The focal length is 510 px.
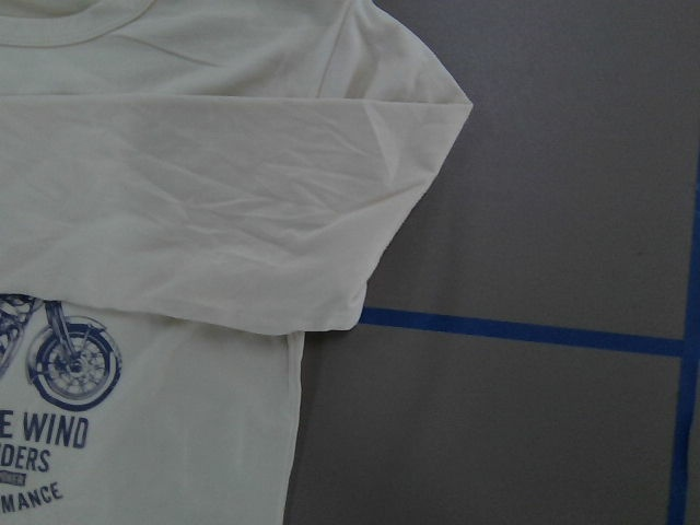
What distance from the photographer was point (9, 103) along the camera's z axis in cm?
30.2

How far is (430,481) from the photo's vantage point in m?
0.287

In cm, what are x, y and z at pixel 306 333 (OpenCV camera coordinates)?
(-2.6, 4.2, 29.5)

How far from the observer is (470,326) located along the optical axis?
0.959ft

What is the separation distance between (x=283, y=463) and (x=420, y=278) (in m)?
0.130

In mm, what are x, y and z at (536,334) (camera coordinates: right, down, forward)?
(107, 42, 291)

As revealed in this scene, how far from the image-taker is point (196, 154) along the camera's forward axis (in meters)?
0.298

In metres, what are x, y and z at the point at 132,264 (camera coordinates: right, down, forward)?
(-0.125, 0.002, 0.289)

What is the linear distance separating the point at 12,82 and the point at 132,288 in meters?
0.148

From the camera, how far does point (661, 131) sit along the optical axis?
298 mm

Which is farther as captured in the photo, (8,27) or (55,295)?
(8,27)

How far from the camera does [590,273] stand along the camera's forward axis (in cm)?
29.3

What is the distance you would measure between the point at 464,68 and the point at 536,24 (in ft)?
0.168

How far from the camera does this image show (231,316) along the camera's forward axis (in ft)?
0.918

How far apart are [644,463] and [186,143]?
12.66 inches

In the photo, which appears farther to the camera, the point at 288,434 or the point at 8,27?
the point at 8,27

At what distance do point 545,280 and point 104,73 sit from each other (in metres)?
0.289

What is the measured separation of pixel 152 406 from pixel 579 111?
0.983 ft

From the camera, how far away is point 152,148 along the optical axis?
0.298m

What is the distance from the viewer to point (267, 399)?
0.944 feet
